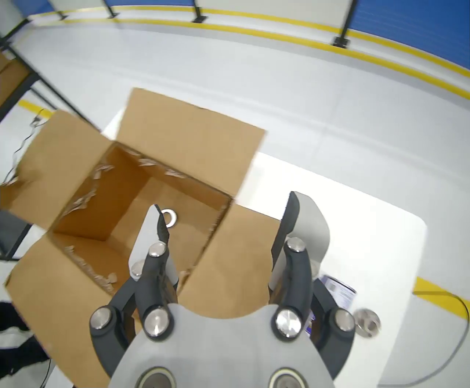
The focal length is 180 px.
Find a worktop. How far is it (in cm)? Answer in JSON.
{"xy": [367, 228], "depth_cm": 40.1}
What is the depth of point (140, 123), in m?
0.358
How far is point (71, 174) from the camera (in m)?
0.345
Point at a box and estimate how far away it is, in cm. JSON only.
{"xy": [91, 155], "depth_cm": 36.2}
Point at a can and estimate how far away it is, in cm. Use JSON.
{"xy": [339, 288], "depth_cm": 31.9}
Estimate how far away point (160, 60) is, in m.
1.654
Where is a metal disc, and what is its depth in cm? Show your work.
Location: (367, 323)
Endpoints: (364, 308), (371, 337)
Size in the image = sqrt((371 - 364)^2 + (337 - 308)^2) = 30 px
Physical size: about 5.3 cm
Distance from the camera = focal length * physical size / size in the image = 180 * 5.3 / 30 = 31.8 cm
